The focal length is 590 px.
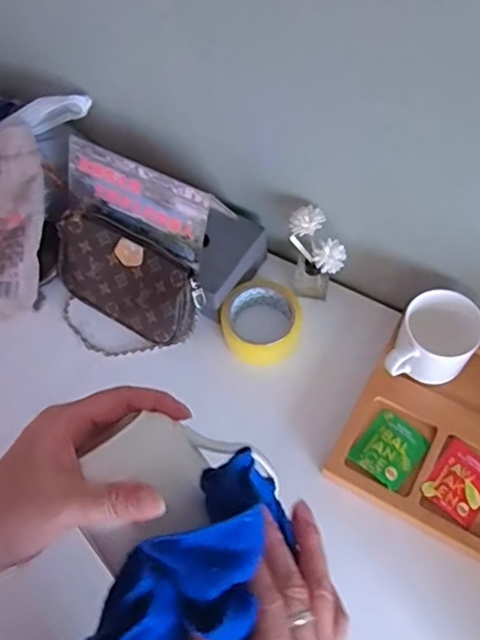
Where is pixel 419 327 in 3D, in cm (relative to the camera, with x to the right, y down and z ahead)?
(19.4, 0.8, 63.1)

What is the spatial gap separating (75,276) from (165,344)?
0.14 m

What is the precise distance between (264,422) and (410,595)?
0.23 metres

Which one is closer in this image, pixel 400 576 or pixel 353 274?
pixel 400 576

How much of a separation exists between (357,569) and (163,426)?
0.36 m

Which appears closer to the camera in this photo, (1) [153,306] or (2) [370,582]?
(2) [370,582]

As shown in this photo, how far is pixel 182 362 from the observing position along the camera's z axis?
0.72m

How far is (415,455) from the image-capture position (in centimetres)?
64.1

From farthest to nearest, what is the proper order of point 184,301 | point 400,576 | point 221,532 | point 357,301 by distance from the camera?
point 357,301, point 184,301, point 400,576, point 221,532

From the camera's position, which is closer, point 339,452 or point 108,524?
point 108,524

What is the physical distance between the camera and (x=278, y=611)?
0.990 feet

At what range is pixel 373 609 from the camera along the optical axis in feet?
1.93

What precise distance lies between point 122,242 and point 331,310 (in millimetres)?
272

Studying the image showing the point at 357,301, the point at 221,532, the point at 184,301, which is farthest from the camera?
the point at 357,301

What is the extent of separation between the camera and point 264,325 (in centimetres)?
74.2

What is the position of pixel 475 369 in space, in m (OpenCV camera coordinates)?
(0.277, 0.059, 0.687)

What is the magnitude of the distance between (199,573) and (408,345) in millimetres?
395

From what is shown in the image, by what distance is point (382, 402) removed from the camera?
67.1 centimetres

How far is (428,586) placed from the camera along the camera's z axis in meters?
0.59

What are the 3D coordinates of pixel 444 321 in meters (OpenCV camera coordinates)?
(0.221, 0.002, 0.632)

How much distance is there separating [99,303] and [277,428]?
0.866 ft

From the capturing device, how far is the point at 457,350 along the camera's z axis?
2.003 feet

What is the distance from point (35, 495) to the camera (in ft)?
1.02
